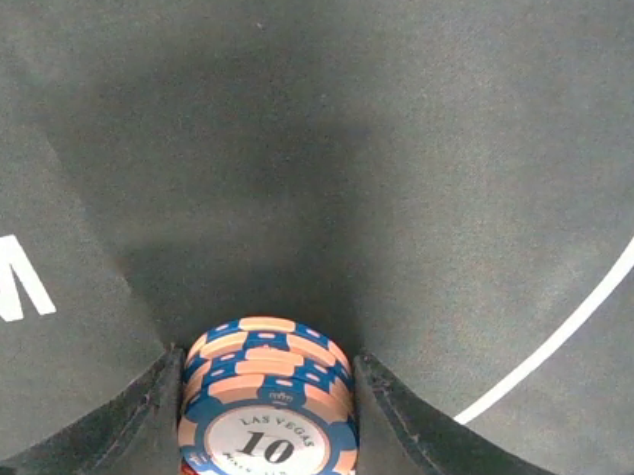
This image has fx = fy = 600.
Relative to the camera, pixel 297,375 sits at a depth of 12 cm.
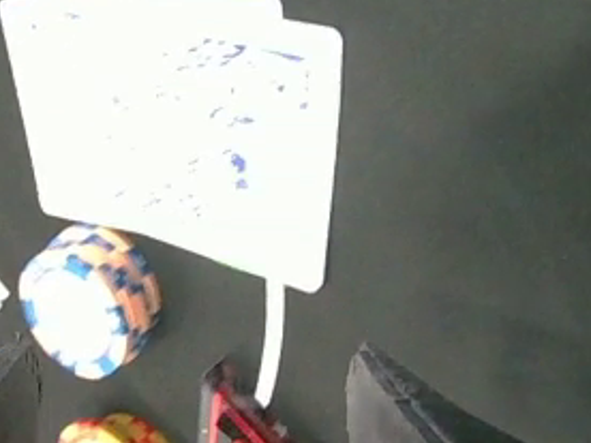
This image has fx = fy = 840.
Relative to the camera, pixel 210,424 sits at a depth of 23 cm.
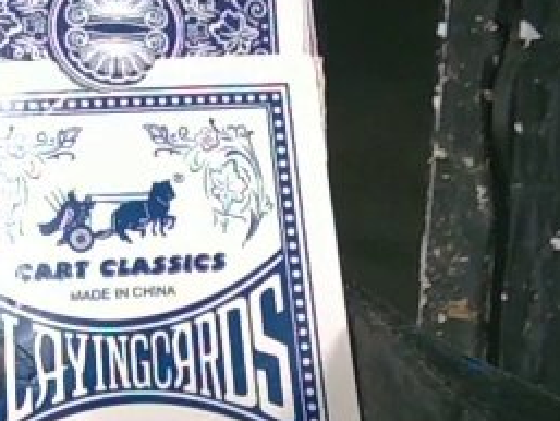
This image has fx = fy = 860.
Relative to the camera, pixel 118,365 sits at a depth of 11 cm.
